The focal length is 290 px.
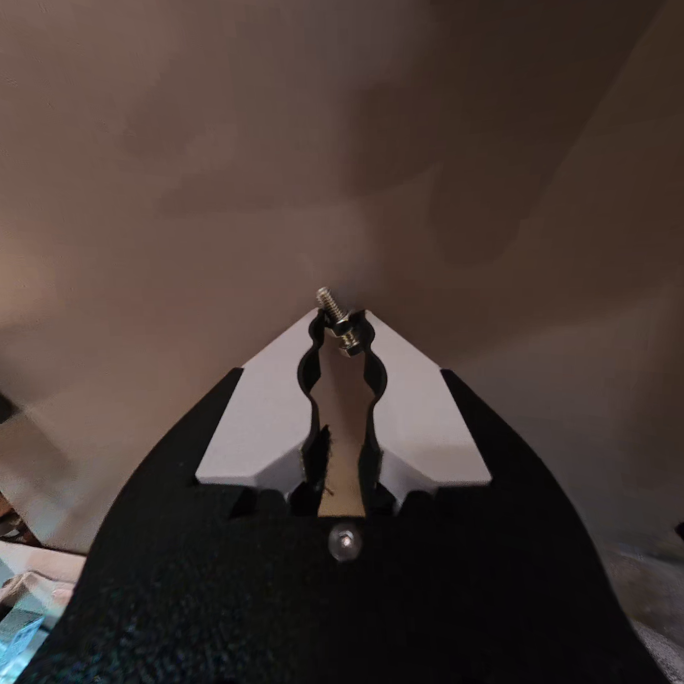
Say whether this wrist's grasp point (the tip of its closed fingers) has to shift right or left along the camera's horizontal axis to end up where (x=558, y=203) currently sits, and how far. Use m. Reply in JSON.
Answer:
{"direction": "right", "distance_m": 0.092}

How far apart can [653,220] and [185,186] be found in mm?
208

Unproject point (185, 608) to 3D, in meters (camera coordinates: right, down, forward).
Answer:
(-0.023, 0.039, 0.042)

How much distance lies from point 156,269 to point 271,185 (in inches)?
3.27

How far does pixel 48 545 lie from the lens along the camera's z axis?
1.139 ft

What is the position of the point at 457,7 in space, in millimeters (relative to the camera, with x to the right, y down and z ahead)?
(40, -116, 100)

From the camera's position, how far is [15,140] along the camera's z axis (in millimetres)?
138

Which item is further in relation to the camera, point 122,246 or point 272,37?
point 122,246

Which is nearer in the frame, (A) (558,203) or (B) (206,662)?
(B) (206,662)

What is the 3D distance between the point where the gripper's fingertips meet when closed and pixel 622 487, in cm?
22.1

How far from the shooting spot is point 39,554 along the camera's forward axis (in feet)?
1.151

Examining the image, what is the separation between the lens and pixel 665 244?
124 millimetres

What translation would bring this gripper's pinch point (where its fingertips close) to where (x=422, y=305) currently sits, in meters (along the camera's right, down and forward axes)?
(0.042, -0.004, -0.001)

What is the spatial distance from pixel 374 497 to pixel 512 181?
218mm

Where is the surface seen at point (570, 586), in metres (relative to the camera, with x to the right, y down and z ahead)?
(0.038, 0.041, 0.048)

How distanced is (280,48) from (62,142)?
0.372ft

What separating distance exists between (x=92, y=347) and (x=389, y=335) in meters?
0.203

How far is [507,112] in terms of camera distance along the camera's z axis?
0.363 feet

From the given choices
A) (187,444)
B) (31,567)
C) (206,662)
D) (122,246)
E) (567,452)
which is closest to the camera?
(206,662)

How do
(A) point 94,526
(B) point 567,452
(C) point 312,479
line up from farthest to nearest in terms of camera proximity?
1. (A) point 94,526
2. (C) point 312,479
3. (B) point 567,452

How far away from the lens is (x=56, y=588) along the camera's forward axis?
0.388 m

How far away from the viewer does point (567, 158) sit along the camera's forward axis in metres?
0.115

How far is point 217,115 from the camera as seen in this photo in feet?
0.404

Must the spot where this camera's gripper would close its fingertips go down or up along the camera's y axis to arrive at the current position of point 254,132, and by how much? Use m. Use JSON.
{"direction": "up", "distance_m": 0.076}

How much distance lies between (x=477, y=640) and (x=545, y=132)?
0.155 meters

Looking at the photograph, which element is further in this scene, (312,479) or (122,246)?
(312,479)

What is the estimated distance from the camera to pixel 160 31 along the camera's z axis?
0.112m
